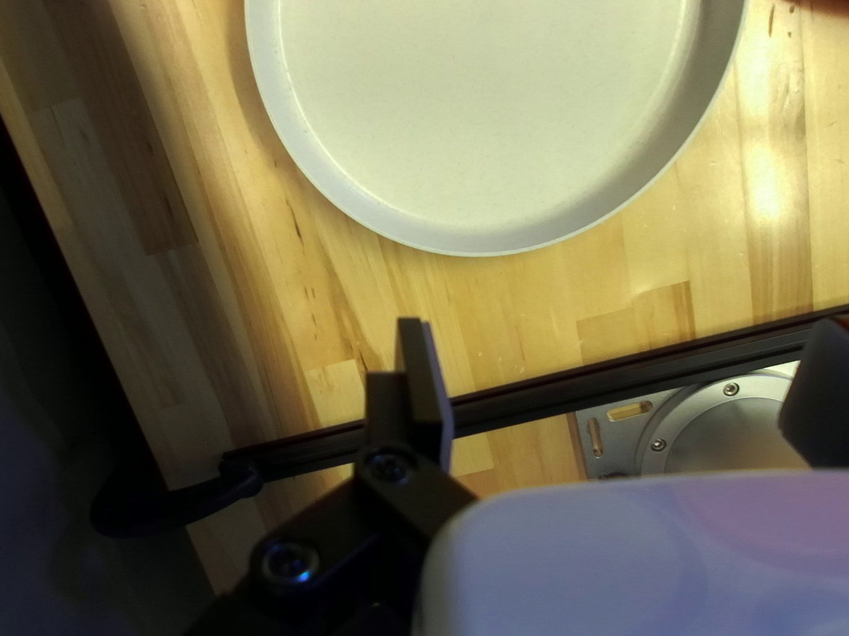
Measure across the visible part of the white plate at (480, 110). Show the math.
Actual size ≈ 22.5 cm
Edges: (274, 127), (696, 127)
Size in the image = 696 - 274 = 422 px
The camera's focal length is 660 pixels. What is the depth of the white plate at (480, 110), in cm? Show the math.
Distance from the camera = focal length * actual size / size in the image = 660 * 22.5 / 422 = 35.2 cm
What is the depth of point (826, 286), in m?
0.39
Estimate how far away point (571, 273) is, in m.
0.40
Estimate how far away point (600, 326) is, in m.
0.41
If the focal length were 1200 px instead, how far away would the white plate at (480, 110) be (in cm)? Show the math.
Distance from the camera = focal length * actual size / size in the image = 1200 * 22.5 / 422 = 64.0 cm
